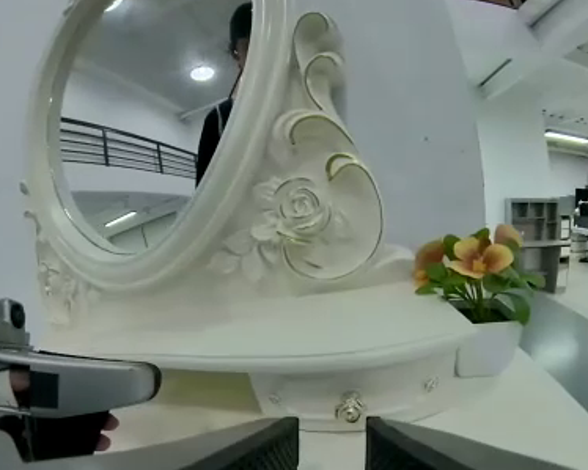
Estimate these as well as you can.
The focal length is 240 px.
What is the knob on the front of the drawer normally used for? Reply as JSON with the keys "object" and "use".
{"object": "drawer knob", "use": "pulling the drawer open and pushing it shut"}
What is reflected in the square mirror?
The mirror is oval; it reflects a person, a railing and ceiling lights.
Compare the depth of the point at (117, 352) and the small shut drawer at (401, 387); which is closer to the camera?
Checking the point at (117, 352) against the small shut drawer at (401, 387), the one with less depth is the small shut drawer at (401, 387).
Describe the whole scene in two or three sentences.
A white vanity with an oval mirror and carved floral decoration stands in a large, bright indoor space, with a potted plant on its right side. Dark gripper jaws reach in from the bottom edge, and part of another device with a hand beside it shows at the left. The mirror reflects a person in dark clothing, a railing and ceiling lights.
